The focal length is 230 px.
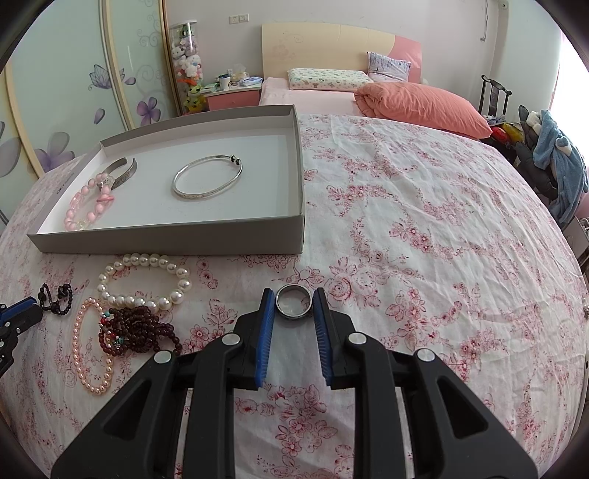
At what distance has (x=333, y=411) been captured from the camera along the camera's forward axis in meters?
0.089

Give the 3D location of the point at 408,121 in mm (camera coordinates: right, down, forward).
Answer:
(537, -551, 862)

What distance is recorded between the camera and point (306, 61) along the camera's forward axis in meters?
1.548

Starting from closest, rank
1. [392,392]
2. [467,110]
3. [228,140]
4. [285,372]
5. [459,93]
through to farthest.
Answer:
[392,392]
[285,372]
[228,140]
[467,110]
[459,93]

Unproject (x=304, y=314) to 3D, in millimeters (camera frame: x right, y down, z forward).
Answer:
(6, 41, 120)

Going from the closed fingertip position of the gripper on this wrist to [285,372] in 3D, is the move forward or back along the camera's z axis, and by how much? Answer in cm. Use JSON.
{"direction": "back", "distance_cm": 2.6}

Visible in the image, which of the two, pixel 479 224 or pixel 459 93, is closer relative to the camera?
pixel 479 224

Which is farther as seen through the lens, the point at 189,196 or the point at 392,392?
the point at 189,196

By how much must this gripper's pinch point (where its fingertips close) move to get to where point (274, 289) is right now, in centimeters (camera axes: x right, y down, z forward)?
(-1.3, -0.6, 0.6)

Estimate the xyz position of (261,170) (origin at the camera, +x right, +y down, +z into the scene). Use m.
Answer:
(-0.032, -0.067, 0.213)

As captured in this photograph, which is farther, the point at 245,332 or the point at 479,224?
the point at 479,224

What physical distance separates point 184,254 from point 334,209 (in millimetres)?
119

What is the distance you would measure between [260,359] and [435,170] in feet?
0.876

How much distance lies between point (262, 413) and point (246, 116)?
307 millimetres

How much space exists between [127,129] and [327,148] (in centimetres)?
163.0

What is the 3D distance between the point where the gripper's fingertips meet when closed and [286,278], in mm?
18

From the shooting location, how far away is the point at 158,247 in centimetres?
13.9

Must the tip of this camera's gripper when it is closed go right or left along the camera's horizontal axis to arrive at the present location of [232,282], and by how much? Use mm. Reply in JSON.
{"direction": "left", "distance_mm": 40}

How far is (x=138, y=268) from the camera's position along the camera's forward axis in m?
0.143

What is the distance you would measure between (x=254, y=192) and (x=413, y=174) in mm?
169

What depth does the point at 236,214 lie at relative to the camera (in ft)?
0.574

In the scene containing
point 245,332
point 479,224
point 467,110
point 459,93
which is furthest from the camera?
point 459,93

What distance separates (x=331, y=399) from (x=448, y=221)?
17.5 centimetres

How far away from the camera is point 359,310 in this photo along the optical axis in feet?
0.413

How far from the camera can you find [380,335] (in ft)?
0.377

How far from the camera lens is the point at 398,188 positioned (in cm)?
20.0

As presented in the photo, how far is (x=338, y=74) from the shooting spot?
143.2cm
